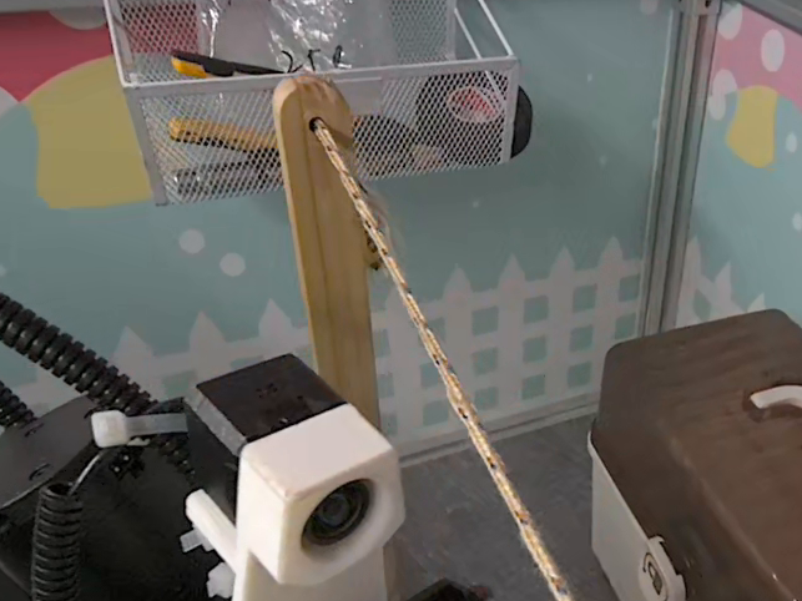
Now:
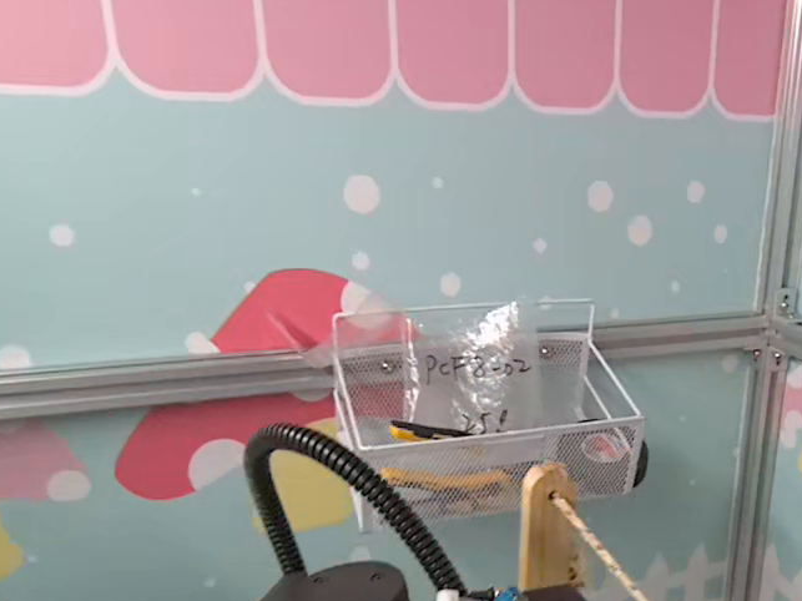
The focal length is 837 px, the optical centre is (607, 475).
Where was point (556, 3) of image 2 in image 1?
out of view
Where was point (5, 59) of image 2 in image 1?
out of view
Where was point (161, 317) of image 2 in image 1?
out of view
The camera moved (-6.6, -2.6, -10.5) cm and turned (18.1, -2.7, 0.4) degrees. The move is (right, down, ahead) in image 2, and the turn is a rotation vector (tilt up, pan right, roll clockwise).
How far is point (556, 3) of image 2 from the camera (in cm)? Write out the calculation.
In image 1: out of view, so can't triangulate
Depth by eye ≈ 74.6 cm
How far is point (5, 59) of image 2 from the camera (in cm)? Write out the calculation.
In image 1: out of view, so can't triangulate
Depth by eye ≈ 59.0 cm
